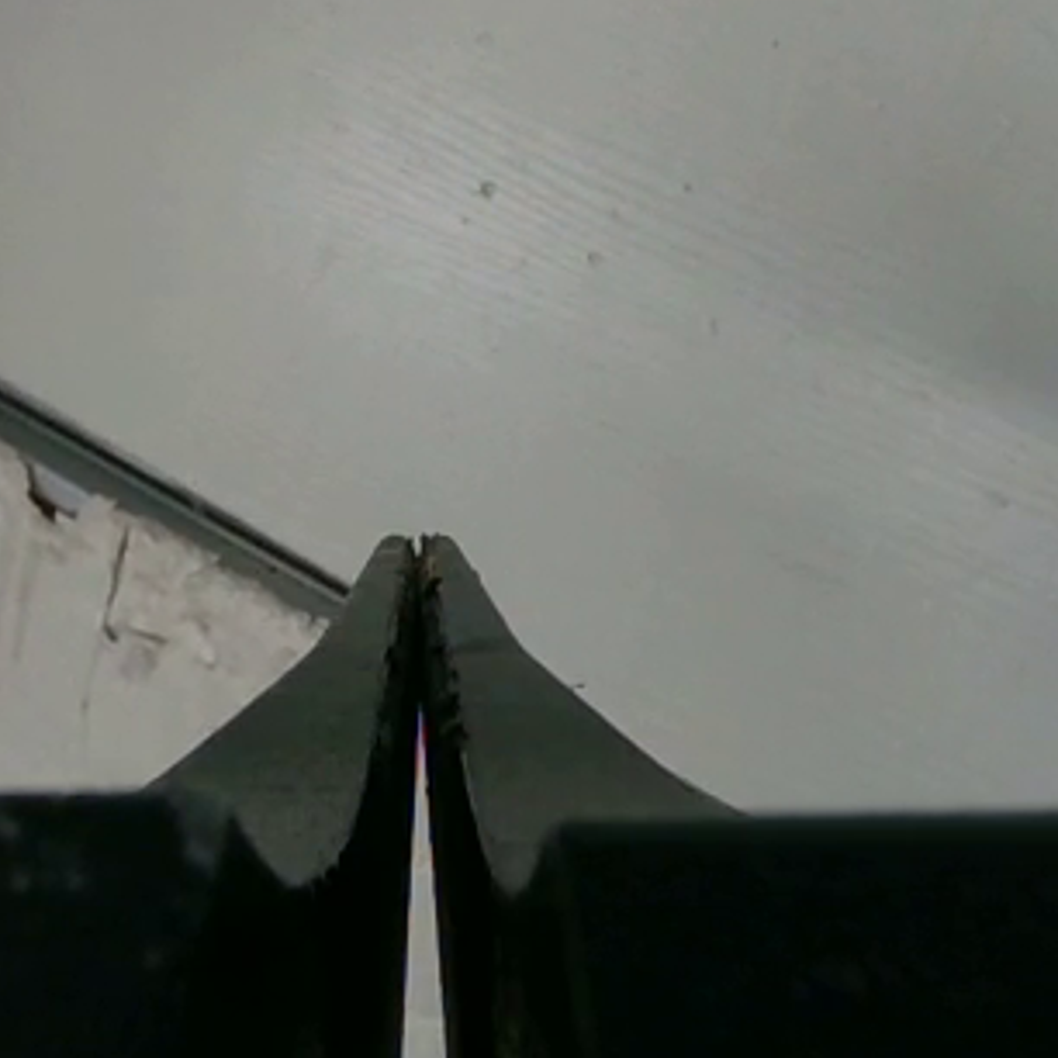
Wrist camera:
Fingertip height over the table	17.1 cm.
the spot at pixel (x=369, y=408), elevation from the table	0.0 cm.
